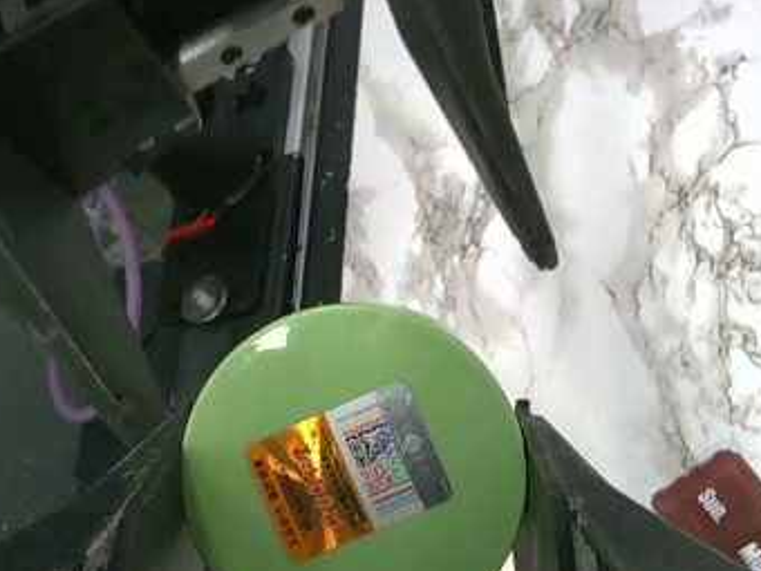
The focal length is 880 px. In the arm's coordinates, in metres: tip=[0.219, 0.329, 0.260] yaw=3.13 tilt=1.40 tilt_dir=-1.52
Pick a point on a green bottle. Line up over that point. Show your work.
Green bottle: at (352, 440)
Going straight down, the gripper lands at: (364, 436)
Error right in the image ≈ 0.008 m
Error up in the image ≈ -0.010 m
Image right, in the arm's axes = (cos(yaw), sin(yaw)) = (cos(3.13), sin(3.13)) = (-1.000, 0.012)
Image up, in the arm's axes = (-sin(yaw), cos(yaw)) = (-0.012, -1.000)
Move = error right · image right + error up · image up = 0.008 · (-1.000, 0.012) + (-0.010) · (-0.012, -1.000) = (-0.008, 0.010) m
Target = tip + move = (0.219, 0.329) + (-0.008, 0.010) = (0.211, 0.339) m
Length of the move = √((-0.008)² + 0.010²) = 0.013 m
Lined up before the move (within 0.02 m)? 0.013 < 0.02, so yes
